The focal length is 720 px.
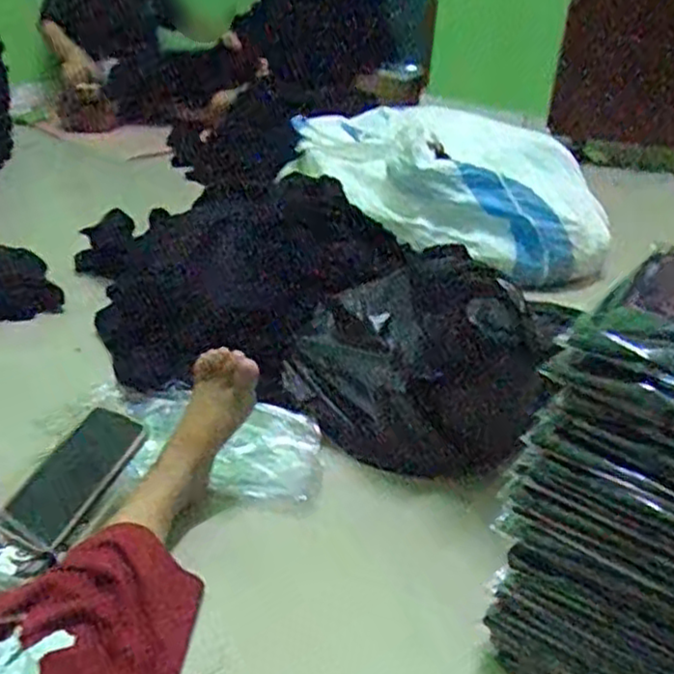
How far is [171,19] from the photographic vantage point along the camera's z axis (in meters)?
2.361

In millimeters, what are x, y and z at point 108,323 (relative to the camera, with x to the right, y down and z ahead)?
(-376, -21, 1188)

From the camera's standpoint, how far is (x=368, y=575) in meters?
0.742

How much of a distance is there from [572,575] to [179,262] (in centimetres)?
84.1

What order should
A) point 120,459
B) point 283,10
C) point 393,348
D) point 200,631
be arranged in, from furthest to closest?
point 283,10 → point 393,348 → point 120,459 → point 200,631

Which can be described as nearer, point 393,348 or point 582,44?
point 393,348

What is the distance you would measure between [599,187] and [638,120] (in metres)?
0.235

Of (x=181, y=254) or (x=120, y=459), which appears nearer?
(x=120, y=459)

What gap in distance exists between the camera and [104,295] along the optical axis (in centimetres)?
124.1

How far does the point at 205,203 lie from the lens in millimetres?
1207

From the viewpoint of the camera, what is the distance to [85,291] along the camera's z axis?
4.211 ft

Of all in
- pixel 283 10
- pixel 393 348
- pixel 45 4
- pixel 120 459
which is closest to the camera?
pixel 120 459

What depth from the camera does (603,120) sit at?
85.95 inches

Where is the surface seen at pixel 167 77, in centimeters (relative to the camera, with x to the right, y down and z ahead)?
(-55.9, -85.5, 237.9)

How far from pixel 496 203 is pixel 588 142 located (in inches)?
41.76

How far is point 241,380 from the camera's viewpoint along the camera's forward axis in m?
0.778

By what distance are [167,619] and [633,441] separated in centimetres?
44.4

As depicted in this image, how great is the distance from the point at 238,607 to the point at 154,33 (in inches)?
85.71

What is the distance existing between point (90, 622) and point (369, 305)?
48.9 cm

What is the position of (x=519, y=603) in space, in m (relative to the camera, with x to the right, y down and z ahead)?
(0.156, 0.227, 0.617)

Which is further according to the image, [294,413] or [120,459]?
[294,413]

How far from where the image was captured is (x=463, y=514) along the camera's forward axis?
0.784 meters

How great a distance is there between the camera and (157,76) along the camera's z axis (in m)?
2.346
